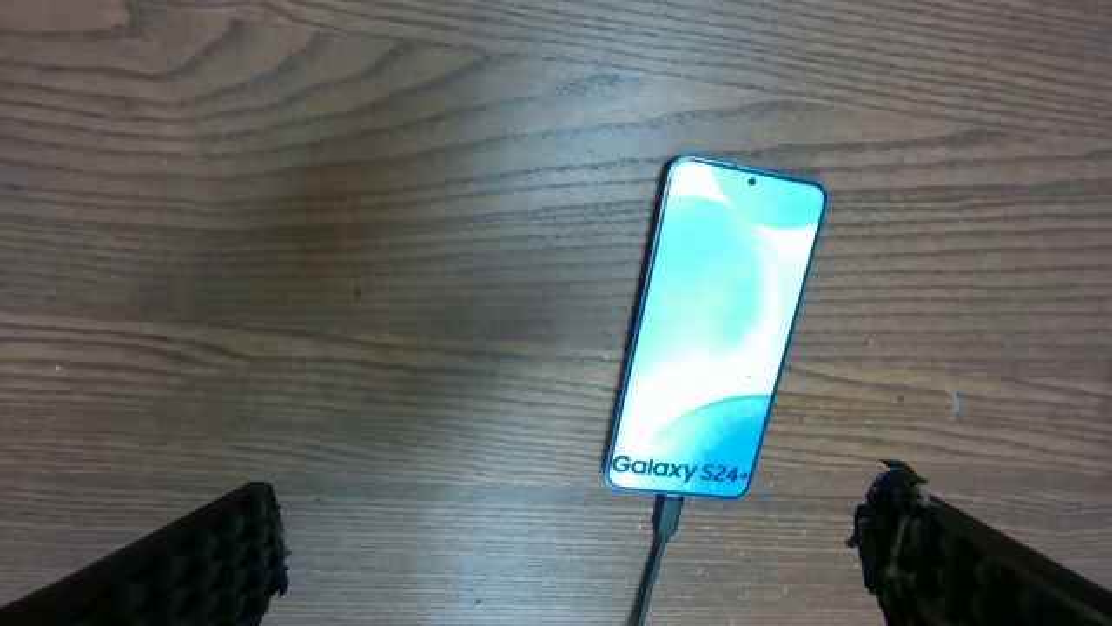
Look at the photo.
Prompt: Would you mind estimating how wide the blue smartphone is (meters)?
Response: 0.074

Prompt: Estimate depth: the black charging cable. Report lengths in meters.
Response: 0.285

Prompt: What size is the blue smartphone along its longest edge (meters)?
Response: 0.156

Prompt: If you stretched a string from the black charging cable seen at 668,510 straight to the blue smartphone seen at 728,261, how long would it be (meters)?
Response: 0.129

